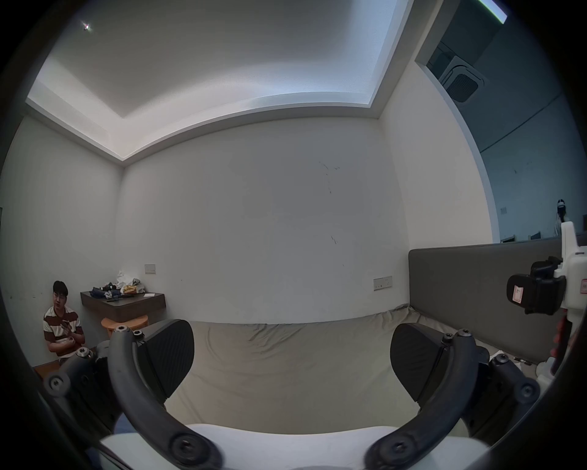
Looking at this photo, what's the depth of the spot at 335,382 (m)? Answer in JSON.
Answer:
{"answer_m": 0.56}
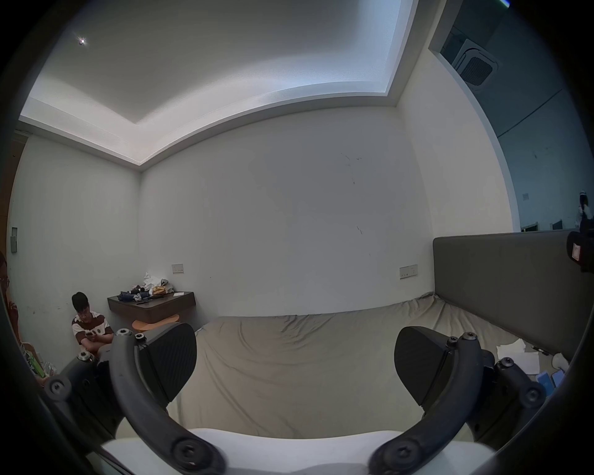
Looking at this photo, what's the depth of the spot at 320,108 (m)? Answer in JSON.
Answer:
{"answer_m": 1.40}
